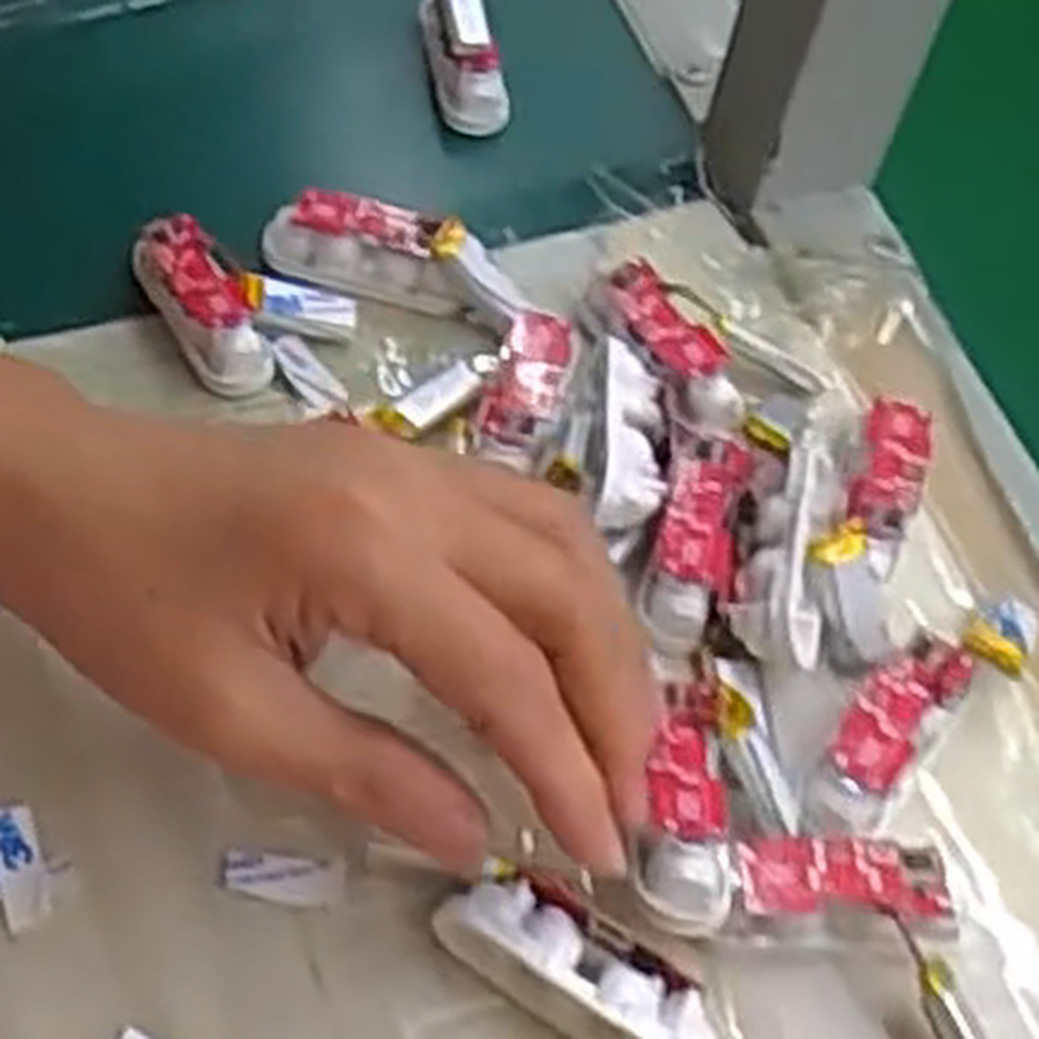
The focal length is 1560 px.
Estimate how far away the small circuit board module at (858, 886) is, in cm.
34.0
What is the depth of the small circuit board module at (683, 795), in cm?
34.0
